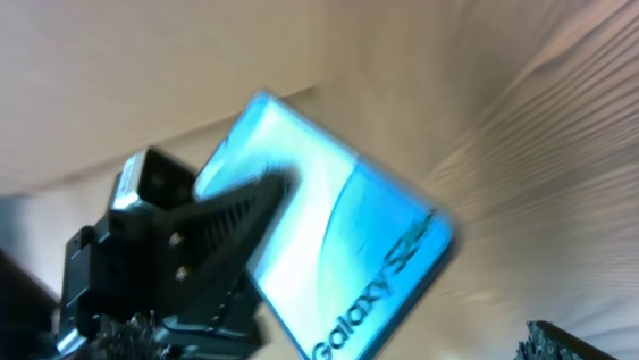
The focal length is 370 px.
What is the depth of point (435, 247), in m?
0.121
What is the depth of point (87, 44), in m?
0.546
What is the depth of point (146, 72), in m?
0.653
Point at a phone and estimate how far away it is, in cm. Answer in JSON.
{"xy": [350, 256], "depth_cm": 13.9}
